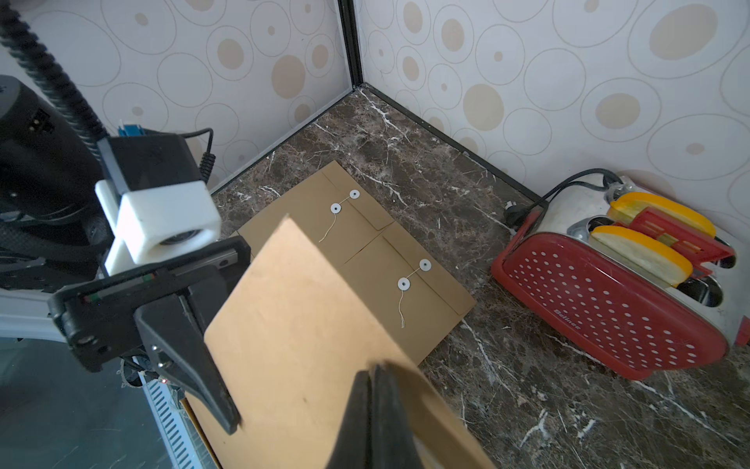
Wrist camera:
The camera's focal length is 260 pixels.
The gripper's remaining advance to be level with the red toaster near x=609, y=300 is 8.6 inches.
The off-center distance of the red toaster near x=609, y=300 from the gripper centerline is 12.5 inches right.
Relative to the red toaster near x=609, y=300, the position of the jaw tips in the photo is lower.
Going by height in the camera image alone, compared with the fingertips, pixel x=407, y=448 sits lower.
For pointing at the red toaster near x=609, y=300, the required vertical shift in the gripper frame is down.
